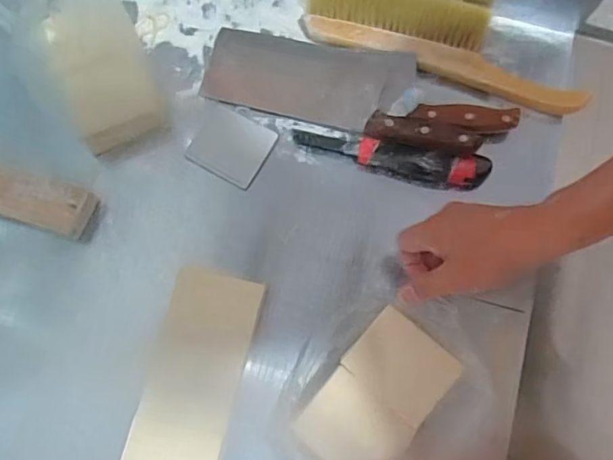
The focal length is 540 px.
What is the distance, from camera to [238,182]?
1.989 ft

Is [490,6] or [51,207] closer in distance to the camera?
[51,207]

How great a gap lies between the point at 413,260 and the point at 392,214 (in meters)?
0.107

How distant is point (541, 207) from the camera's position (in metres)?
0.425

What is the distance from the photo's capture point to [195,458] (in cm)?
51.7

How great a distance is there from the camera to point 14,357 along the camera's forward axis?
22.07 inches

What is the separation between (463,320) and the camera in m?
0.546

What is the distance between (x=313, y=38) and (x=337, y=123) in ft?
0.376

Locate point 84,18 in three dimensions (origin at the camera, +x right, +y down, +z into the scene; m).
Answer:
(-0.237, -0.226, 0.572)

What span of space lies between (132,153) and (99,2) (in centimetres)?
16.9

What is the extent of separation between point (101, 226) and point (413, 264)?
343 millimetres

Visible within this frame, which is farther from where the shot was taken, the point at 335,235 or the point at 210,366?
the point at 335,235

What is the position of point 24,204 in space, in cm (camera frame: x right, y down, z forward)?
(-30.0, -2.7, 56.9)

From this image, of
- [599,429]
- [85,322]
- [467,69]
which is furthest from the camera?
[467,69]

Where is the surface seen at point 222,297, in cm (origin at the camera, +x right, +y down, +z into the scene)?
(-8.6, 6.9, 55.2)

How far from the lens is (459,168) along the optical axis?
59.0 cm

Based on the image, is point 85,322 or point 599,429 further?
point 85,322

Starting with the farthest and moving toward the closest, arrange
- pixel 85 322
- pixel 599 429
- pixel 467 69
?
pixel 467 69
pixel 85 322
pixel 599 429

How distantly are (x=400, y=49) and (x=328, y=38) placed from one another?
87mm

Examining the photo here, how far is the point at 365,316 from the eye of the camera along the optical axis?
0.559 m

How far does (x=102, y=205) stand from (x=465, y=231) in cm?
39.7

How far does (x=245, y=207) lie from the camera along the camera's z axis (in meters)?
0.597

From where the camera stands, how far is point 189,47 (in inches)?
25.72
